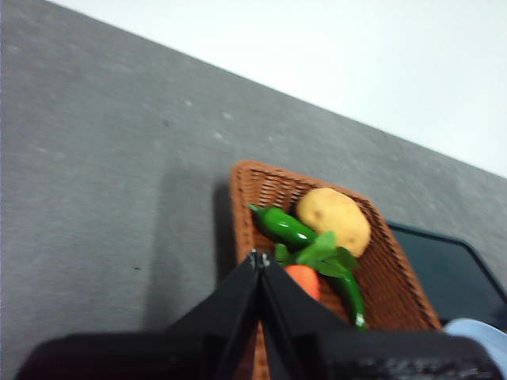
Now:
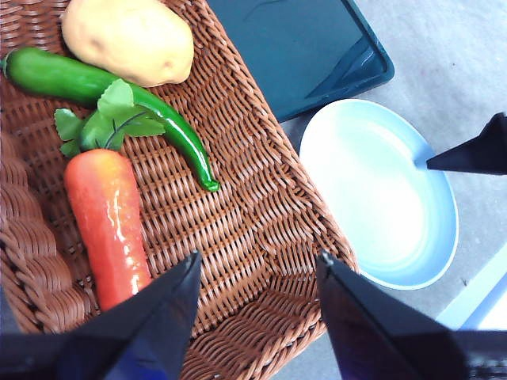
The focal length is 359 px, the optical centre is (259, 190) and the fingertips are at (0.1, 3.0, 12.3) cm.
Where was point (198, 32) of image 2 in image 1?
[373, 232]
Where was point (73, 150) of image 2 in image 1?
[286, 265]
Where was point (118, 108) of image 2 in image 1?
[325, 247]
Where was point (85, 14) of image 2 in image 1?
[318, 197]
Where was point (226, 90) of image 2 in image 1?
[388, 272]
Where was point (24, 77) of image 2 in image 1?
[269, 220]
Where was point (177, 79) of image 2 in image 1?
[353, 253]
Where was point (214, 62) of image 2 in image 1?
[381, 252]
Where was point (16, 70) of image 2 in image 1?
[266, 215]
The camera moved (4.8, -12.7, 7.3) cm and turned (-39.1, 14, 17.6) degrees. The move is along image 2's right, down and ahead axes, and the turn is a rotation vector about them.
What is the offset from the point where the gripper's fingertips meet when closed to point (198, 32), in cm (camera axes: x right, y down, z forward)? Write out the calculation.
Match in image 1: (373, 232)
Lens distortion: small
Corrected for the turn = (373, 232) rotated by (39.1, -14, -17.6) degrees = (258, -61)
Shift in y = -61 - 32 = -93 px
Pixels from centre = -61 - 190 = -251 px
Depth = (focal length * move down - pixels from centre * move ahead) / shift = (359 * (-12.7) - (-251) * 7.3) / (-93) = (-4559.3 - (-1832.3)) / (-93) = -2727 / (-93) = 29.3 cm
Right of the camera = (x - centre x) * depth / focal length = (198 - 259) * 29.3 / 359 = -5.0 cm
Down from the camera = (y - centre y) * depth / focal length = (32 - 190) * 29.3 / 359 = -12.9 cm
Offset = (right, down, depth) - fingertips = (-5.0, -12.9, 29.3) - (0.1, 3.0, 12.3) = (-5.1, -15.9, 17.0) cm
If I closed now, would that point be between the fingertips? no
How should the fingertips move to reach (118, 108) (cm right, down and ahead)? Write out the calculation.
Match in image 1: (325, 247)
Lens distortion: small
Corrected for the turn = (325, 247) rotated by (39.1, -14, -17.6) degrees = (211, -26)
Shift in y = -26 - 108 = -134 px
Pixels from centre = -26 - 190 = -216 px
Depth = (focal length * move down - pixels from centre * move ahead) / shift = (359 * (-12.7) - (-216) * 7.3) / (-134) = (-4559.3 - (-1576.8)) / (-134) = -2982.5 / (-134) = 22.3 cm
Right of the camera = (x - centre x) * depth / focal length = (118 - 259) * 22.3 / 359 = -8.8 cm
Down from the camera = (y - centre y) * depth / focal length = (108 - 190) * 22.3 / 359 = -5.1 cm
Offset = (right, down, depth) - fingertips = (-8.8, -5.1, 22.3) - (0.1, 3.0, 12.3) = (-8.9, -8.1, 10.0) cm
If I closed now, would that point be between the fingertips? no
